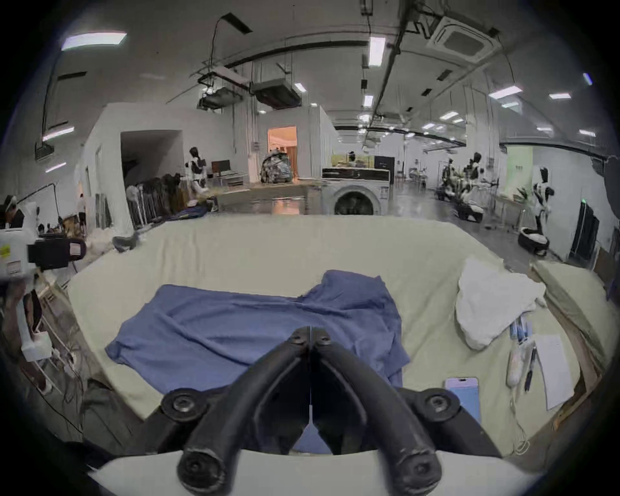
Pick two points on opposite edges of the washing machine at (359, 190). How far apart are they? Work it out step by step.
Actual span ≈ 58.0 cm
Edge pixels: (321, 190), (389, 191)
Span in pixels = √((389 − 321)² + (191 − 190)²) = 68 px
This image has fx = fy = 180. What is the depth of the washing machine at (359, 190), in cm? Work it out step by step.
Distance from the camera = focal length × actual span / span in pixels = 180 × 58.0 / 68 = 153.5 cm
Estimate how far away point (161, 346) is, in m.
0.266
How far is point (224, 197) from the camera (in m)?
1.164
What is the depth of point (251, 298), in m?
0.424
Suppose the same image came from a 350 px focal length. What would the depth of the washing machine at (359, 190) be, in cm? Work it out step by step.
Distance from the camera = focal length × actual span / span in pixels = 350 × 58.0 / 68 = 298.5 cm
